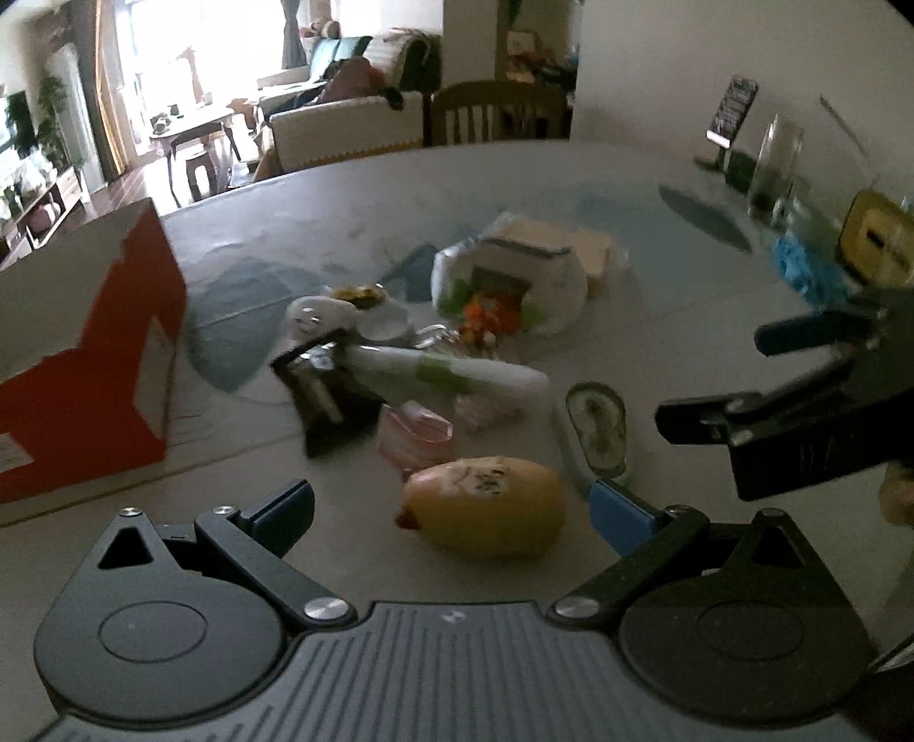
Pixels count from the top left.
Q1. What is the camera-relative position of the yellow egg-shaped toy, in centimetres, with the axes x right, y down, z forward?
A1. [1.5, 6.0, 18.7]

